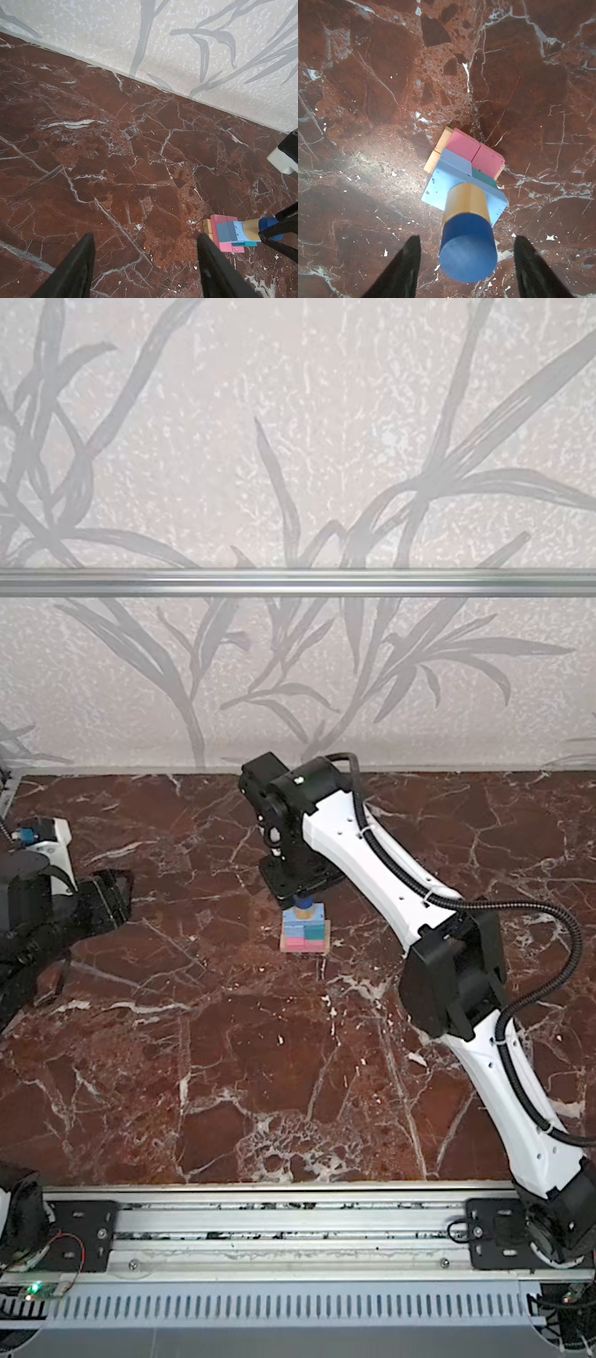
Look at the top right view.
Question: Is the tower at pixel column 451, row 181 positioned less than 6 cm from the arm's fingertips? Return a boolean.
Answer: True

